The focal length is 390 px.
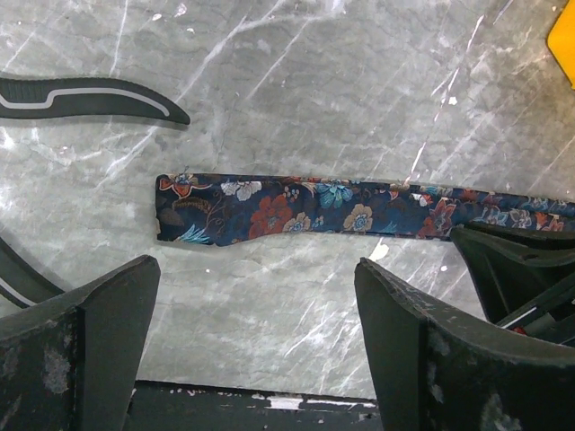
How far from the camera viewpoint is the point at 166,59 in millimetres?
197

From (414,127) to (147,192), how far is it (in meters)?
0.192

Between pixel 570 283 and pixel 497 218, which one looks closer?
pixel 570 283

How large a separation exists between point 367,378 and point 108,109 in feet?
0.970

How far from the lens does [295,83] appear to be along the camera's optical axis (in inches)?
9.17

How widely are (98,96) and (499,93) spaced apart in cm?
29.7

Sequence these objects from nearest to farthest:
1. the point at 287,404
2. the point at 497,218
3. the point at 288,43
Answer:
the point at 288,43
the point at 287,404
the point at 497,218

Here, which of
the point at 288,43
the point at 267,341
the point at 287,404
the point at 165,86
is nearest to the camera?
the point at 165,86

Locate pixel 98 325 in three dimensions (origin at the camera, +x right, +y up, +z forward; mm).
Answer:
(-48, -28, 96)

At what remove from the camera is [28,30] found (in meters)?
0.167

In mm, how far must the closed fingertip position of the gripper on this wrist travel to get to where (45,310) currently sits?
75

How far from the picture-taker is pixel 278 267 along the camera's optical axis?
0.265m

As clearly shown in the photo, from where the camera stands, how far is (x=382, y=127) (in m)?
0.272

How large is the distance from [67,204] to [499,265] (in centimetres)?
27.6

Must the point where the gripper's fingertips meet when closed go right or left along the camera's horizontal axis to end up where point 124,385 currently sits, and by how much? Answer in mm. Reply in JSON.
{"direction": "left", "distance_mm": 36}

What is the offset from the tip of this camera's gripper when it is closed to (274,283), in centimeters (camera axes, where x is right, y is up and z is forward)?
(0.4, -2.8, 11.8)

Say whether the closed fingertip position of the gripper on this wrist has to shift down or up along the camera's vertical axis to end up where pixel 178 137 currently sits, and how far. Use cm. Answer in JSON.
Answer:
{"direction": "up", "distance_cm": 6.1}

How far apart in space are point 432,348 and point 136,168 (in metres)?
0.175

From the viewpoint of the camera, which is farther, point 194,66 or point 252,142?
point 252,142

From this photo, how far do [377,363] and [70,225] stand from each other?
166 mm

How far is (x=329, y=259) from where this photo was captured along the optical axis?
0.930 ft

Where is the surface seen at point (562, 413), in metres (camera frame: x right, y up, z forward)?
(0.035, -0.025, 0.050)

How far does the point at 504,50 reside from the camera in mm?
306

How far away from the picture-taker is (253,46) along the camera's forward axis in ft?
0.707

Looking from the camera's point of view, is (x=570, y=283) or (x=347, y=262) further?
(x=347, y=262)

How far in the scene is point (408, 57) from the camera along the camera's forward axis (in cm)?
26.6

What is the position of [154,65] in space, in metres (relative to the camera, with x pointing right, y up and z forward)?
(-0.068, 0.077, 0.195)
